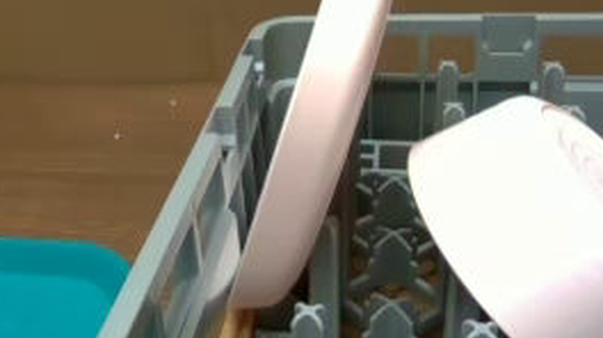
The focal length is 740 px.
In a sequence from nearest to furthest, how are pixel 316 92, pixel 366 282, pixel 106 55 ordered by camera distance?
1. pixel 316 92
2. pixel 366 282
3. pixel 106 55

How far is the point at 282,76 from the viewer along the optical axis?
0.482 metres

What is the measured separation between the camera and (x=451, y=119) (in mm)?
469

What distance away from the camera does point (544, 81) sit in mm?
454

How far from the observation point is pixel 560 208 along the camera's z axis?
267mm

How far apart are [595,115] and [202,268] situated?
274mm

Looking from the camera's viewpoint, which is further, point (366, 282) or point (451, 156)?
point (366, 282)

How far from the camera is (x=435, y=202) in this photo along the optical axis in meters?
0.287

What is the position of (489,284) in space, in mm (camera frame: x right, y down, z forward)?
(62, 38, 270)

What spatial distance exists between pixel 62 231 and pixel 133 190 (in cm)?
6.2

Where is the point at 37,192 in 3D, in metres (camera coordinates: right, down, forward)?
(-0.182, 0.018, 0.494)

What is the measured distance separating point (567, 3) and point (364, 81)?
386 mm

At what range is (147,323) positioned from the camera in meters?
0.249

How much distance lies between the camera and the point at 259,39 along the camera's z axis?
452 mm

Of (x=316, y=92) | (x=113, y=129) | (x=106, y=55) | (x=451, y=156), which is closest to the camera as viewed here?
(x=316, y=92)

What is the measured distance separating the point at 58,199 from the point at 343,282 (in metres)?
0.216

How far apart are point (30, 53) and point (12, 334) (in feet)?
1.163

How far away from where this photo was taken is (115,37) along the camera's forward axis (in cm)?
63.3

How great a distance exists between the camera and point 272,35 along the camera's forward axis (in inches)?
18.46

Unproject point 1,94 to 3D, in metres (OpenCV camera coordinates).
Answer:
(-0.274, -0.067, 0.641)

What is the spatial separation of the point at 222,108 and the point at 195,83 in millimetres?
291

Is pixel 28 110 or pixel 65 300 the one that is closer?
pixel 65 300
